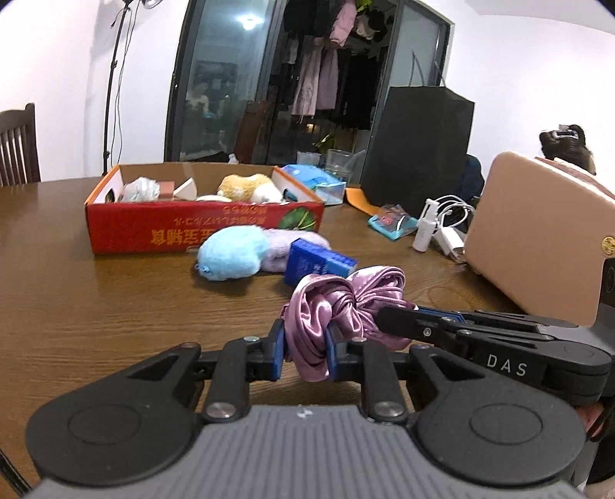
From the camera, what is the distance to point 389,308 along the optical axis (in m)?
0.180

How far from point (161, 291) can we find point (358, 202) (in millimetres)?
513

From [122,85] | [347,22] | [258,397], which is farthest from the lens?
[347,22]

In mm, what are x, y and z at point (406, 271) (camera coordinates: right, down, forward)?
(156, 23, 428)

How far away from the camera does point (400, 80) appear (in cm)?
213.2

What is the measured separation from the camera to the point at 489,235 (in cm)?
42.3

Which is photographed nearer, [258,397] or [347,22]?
[258,397]

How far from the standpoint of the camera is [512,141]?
76.76 inches

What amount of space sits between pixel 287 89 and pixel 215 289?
338.5cm

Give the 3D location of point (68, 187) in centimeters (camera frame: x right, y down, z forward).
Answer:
(-54.6, -15.9, 47.8)

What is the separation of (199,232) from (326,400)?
0.827ft

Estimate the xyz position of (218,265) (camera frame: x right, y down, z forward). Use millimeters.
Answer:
(-92, 10, 294)

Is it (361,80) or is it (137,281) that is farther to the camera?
(361,80)

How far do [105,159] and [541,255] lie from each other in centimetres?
200.7

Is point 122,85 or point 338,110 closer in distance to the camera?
point 122,85

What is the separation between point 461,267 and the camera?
1.596 ft

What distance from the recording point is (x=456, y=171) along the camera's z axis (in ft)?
1.878

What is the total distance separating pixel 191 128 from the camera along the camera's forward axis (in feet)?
5.940

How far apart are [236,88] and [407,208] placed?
178.3cm

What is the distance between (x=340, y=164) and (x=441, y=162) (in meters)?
0.275

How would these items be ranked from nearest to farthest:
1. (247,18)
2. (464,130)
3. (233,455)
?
(233,455), (464,130), (247,18)

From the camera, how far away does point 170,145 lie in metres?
1.736

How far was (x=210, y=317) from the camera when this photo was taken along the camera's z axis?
26.3 centimetres
